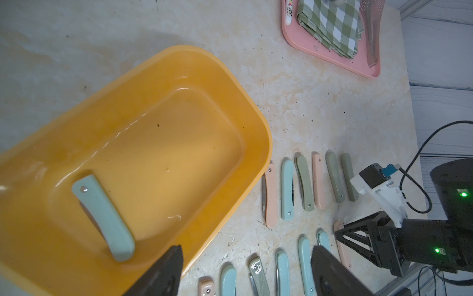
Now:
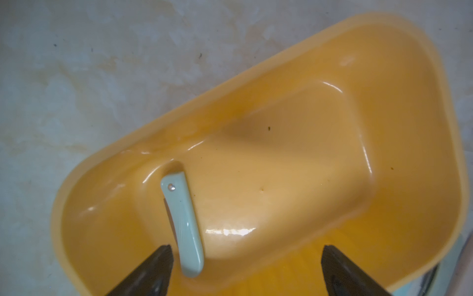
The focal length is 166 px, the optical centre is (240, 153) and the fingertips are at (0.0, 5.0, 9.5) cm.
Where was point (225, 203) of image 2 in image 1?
[139, 189]
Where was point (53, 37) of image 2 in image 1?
out of view
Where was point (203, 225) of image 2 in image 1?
[125, 213]
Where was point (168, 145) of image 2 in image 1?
[70, 156]
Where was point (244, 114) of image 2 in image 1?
[134, 119]
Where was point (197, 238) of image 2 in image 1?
[123, 225]
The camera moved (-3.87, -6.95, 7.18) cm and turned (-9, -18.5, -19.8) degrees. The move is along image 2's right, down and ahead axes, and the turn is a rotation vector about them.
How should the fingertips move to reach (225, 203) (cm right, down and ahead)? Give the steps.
In image 1: (139, 189)
Lens distortion: small
With the camera's turn undone = (139, 189) rotated by (9, 18.5, 19.8) degrees = (201, 137)
Parallax in y = 137 - 203 = -66 px
Pixels from centre = 137 - 153 = -16 px
Depth = (focal length × move down - pixels from centre × move ahead) / parallax = (166 × (-6.95) - (-16) × 7.18) / (-66) = (-1153.7 - (-114.88)) / (-66) = -1038.82 / (-66) = 15.7 cm
Right of the camera ≈ -1.4 cm
Down from the camera ≈ 4.4 cm
Offset = (right, down, depth) - fingertips = (-1.4, 4.4, 15.7) - (0.0, 5.0, 9.5) = (-1.4, -0.6, 6.2) cm
If I closed now, would that point be between the fingertips? no
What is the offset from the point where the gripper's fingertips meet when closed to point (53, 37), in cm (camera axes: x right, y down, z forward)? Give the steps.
In image 1: out of view, so can't triangulate
Estimated depth ≈ 12.9 cm
Right of the camera ≈ -14.5 cm
Down from the camera ≈ -8.5 cm
Offset = (right, down, depth) - fingertips = (-14.5, -8.5, 12.9) - (0.0, 5.0, 9.5) = (-14.5, -13.5, 3.4) cm
If I closed now, would that point be between the fingertips? no
